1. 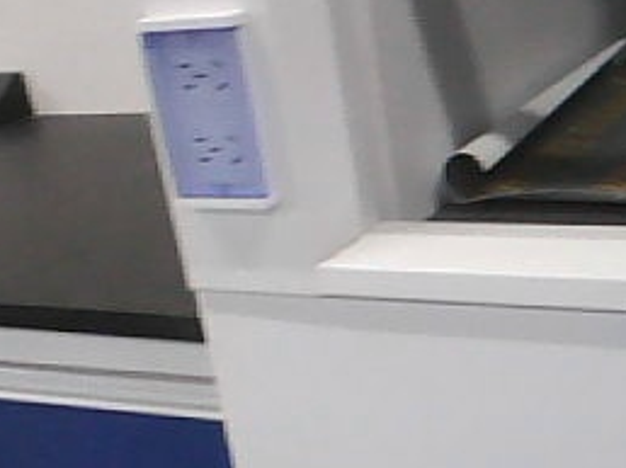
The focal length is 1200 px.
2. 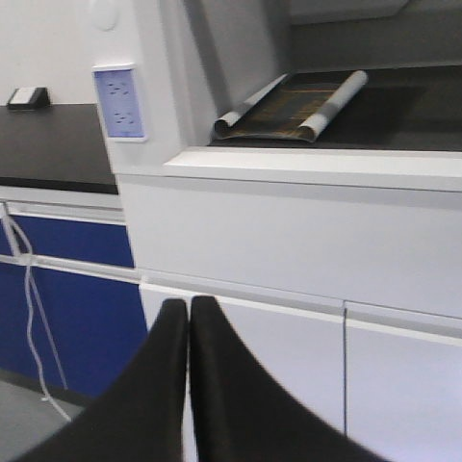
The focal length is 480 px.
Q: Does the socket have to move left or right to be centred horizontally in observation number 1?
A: right
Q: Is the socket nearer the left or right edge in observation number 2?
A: left
